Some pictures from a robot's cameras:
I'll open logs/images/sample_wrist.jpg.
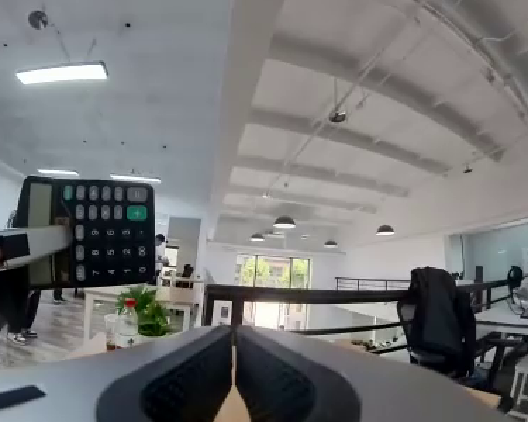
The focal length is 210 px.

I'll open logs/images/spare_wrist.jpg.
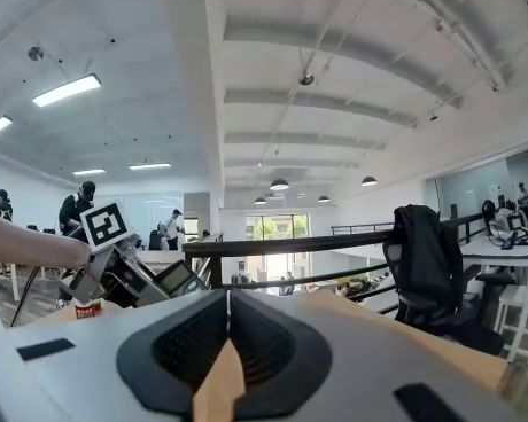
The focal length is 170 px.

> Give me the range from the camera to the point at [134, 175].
Depth: 4.97 metres.
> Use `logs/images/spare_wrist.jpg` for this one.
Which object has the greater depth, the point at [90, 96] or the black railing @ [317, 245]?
Farther: the point at [90, 96]
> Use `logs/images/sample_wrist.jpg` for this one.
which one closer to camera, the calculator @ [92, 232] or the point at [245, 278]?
The nearer one is the calculator @ [92, 232].
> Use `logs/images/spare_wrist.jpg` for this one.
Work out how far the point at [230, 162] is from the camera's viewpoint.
About 5.75 metres.
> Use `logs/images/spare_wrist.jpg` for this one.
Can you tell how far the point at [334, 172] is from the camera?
Its depth is about 7.11 metres.
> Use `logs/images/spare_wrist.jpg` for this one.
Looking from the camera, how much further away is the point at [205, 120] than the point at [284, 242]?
Depth difference is 0.53 metres.
